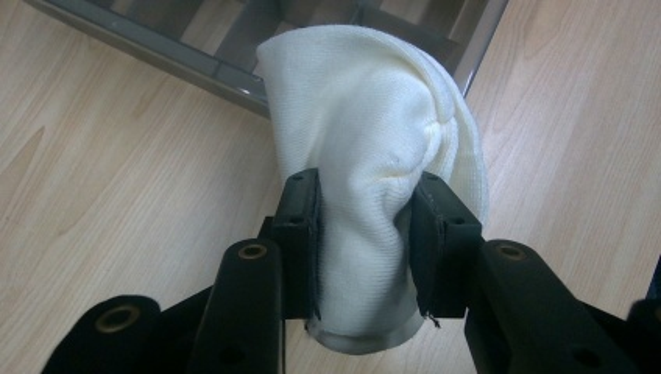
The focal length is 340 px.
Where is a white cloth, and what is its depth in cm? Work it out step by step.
Location: (373, 119)
Opposite edges: (355, 26), (413, 333)
Size in the image = √((413 - 355)² + (333 - 26)²) = 312 px
Actual size ≈ 9.0 cm
Distance = focal length × actual size / size in the image = 340 × 9.0 / 312 = 9.8 cm
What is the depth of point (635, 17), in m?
0.239
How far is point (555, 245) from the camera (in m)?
0.216
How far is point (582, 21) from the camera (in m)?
0.239
